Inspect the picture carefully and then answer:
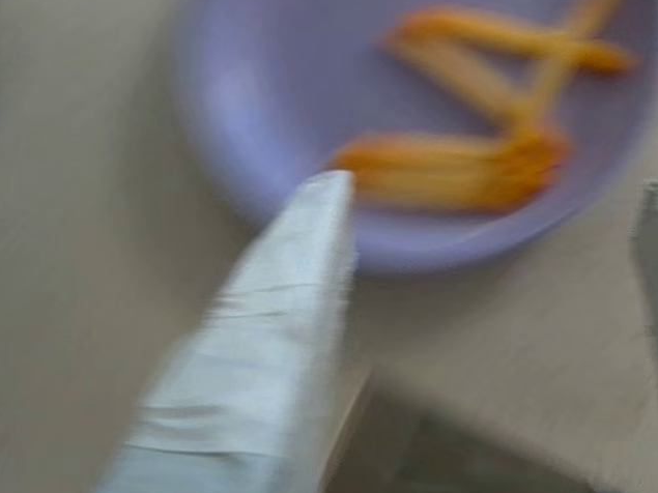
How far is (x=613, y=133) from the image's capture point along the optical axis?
0.258m

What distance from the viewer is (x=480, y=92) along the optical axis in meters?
0.286

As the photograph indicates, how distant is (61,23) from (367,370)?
224mm

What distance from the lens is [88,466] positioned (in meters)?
0.319

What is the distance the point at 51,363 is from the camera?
32.8 cm

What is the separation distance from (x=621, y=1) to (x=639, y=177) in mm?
76

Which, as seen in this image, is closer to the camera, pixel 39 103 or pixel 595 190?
pixel 595 190

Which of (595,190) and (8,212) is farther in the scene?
(8,212)

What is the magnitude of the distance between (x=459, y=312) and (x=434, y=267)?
0.071 feet

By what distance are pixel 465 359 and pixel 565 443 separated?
0.052 metres

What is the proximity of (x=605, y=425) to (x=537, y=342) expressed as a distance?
0.141 ft

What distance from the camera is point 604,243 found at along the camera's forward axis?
10.34 inches

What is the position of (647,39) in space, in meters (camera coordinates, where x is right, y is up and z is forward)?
(0.132, 0.086, 0.258)

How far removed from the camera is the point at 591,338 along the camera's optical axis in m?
0.260

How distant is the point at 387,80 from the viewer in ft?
0.973

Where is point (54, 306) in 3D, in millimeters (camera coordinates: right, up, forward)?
(-125, -27, 330)

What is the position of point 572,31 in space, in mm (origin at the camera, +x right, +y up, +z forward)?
(106, 94, 276)

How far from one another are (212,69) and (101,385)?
0.494 ft

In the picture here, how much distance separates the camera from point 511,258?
270mm

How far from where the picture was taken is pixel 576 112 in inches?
10.70
